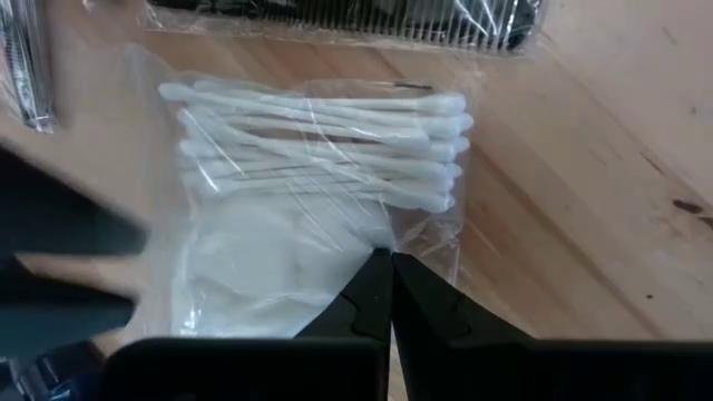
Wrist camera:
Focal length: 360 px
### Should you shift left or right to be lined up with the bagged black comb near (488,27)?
The bagged black comb near (488,27) lies to the gripper's right.

